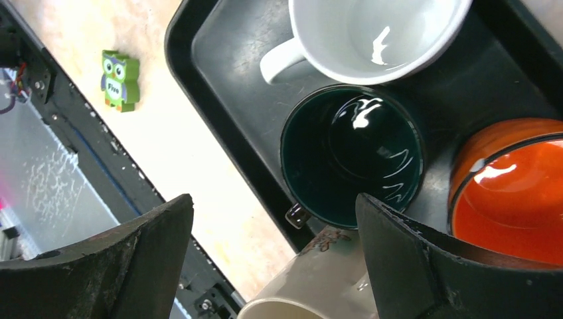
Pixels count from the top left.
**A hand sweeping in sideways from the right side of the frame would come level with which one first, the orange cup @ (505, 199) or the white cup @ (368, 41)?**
The orange cup.

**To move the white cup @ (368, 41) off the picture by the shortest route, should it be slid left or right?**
Right.

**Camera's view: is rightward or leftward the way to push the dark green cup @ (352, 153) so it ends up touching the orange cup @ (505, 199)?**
Rightward.

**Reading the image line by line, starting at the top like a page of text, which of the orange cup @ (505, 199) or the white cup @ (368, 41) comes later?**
The orange cup.

